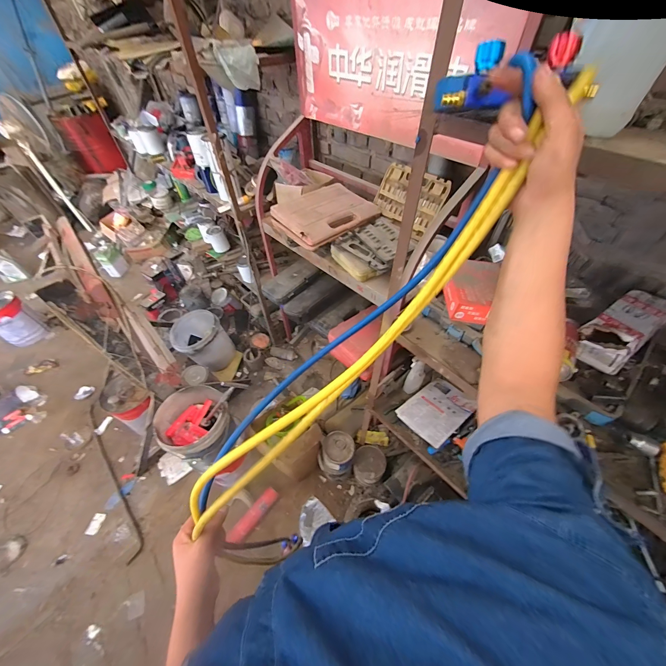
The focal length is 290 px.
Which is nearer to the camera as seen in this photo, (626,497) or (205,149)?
(626,497)

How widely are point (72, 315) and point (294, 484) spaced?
3.804 ft

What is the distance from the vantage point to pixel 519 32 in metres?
0.60

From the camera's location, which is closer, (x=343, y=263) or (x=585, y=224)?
(x=585, y=224)

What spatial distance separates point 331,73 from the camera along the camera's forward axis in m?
0.96

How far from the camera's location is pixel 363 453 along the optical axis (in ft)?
4.58

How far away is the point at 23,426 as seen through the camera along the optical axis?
1.71 m

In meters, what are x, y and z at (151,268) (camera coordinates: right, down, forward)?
(-1.384, -0.488, 2.201)

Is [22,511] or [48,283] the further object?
[22,511]

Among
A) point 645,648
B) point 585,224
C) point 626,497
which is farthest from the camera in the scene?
point 585,224

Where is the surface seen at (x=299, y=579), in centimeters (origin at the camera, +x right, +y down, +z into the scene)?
(-3.1, 22.9, 26.9)

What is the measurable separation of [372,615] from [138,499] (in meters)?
1.75

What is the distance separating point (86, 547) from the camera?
51.66 inches

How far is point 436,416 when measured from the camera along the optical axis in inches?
43.26

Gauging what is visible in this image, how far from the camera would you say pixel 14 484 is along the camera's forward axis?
1.53 metres

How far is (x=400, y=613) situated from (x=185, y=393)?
1218mm

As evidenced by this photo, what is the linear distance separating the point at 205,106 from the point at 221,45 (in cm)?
18.8

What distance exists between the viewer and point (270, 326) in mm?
1880

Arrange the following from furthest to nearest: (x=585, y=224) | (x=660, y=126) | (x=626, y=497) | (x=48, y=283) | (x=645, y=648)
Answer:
(x=48, y=283) > (x=585, y=224) > (x=626, y=497) > (x=660, y=126) > (x=645, y=648)

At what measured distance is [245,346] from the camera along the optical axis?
2.06 metres

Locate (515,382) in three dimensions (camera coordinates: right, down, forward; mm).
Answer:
(214, 58, 340)

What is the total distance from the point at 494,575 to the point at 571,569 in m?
0.04

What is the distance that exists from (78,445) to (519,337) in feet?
7.28
